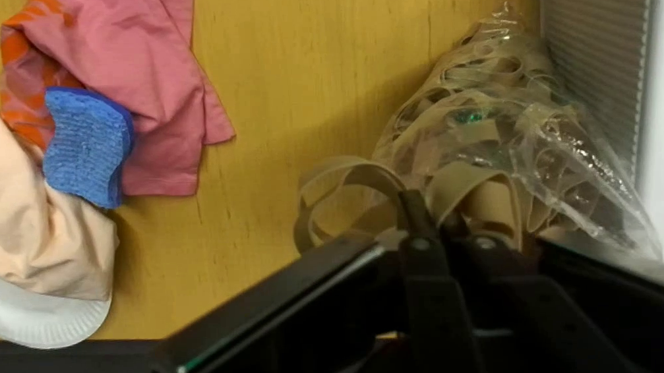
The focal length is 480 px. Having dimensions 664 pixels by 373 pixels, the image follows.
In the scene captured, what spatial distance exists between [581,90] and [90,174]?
1.299 feet

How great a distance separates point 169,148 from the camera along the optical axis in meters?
0.448

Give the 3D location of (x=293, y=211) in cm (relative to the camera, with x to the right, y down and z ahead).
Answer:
(-3.9, 2.5, 48.8)

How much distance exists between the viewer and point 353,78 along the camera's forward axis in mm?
425

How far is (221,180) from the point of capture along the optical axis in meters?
0.484

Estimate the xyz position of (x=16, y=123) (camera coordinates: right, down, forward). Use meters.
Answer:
(-0.274, -0.055, 0.427)

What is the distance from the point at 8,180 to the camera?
1.417 feet

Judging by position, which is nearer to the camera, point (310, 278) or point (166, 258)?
point (310, 278)

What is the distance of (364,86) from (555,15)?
161mm

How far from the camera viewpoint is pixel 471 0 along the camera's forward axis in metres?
0.386

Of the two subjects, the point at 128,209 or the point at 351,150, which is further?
the point at 128,209

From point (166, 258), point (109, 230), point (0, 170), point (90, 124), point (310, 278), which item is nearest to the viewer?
point (310, 278)

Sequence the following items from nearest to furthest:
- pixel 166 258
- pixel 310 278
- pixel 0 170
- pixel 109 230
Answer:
pixel 310 278, pixel 0 170, pixel 109 230, pixel 166 258

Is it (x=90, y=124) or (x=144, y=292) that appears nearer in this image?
(x=90, y=124)

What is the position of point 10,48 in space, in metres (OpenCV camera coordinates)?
(-0.238, -0.102, 0.362)

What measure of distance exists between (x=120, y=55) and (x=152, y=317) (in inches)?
12.35

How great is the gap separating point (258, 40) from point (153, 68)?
0.091m

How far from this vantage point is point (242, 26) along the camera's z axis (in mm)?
418

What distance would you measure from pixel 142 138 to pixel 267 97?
0.379 ft

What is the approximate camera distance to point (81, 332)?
577 mm

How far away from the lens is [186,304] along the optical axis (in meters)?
0.555

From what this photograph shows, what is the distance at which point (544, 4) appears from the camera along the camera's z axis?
0.378 m

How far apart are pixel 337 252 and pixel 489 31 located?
0.319 meters
